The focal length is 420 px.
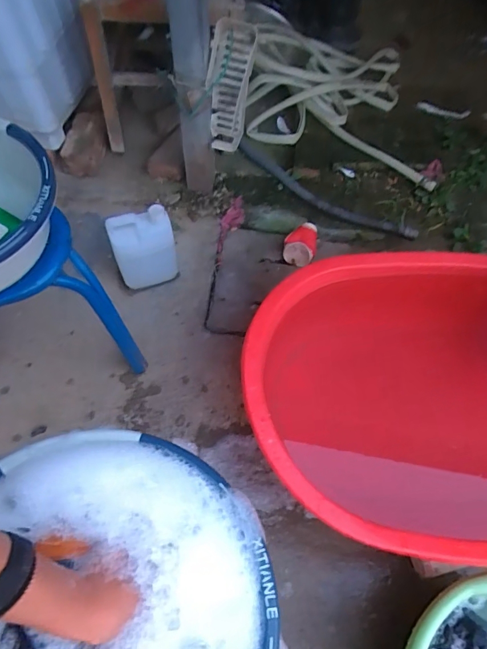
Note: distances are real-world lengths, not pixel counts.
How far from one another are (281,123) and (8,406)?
122.0 centimetres

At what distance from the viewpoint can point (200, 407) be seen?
1.039 meters

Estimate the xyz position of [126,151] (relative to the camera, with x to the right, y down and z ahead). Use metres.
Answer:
(-0.405, -0.602, 1.476)

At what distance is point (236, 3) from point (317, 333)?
0.855 metres

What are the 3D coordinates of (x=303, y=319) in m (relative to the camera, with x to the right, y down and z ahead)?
(0.150, -0.013, 1.053)

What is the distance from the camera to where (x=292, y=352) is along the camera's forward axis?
1074 mm

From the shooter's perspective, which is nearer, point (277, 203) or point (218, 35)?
point (218, 35)

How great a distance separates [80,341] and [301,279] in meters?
0.592

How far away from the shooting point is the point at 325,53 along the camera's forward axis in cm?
157.3

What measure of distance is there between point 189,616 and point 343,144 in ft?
4.715

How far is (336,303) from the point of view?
103.7 cm

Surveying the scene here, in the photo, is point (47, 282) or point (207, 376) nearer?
point (47, 282)

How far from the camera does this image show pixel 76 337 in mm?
1101

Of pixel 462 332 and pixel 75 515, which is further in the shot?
pixel 462 332

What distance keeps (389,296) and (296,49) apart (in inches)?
42.43

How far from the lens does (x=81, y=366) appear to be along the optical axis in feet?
3.511

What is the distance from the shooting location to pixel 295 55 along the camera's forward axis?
1.548m

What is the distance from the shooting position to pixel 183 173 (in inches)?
50.93

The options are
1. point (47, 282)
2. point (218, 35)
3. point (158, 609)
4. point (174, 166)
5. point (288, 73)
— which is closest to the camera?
point (158, 609)

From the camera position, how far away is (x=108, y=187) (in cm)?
129.7

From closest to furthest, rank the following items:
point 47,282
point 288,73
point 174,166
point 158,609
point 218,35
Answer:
point 158,609 < point 47,282 < point 218,35 < point 174,166 < point 288,73

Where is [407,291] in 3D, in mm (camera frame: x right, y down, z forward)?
(401, -81, 1024)

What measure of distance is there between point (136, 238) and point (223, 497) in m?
0.768
